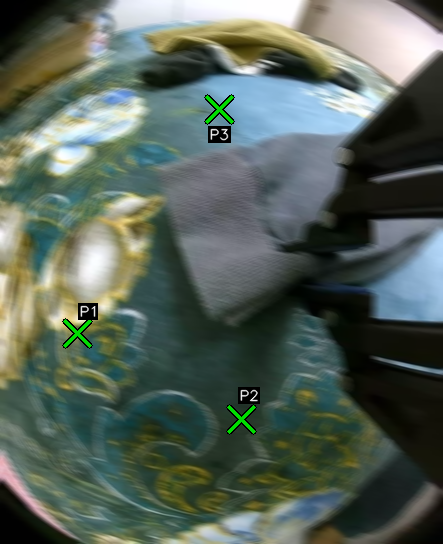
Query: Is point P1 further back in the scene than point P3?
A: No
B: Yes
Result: A: No
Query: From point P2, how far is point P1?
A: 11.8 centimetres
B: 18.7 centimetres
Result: A: 11.8 centimetres
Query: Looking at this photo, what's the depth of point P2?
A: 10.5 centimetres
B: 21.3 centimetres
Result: A: 10.5 centimetres
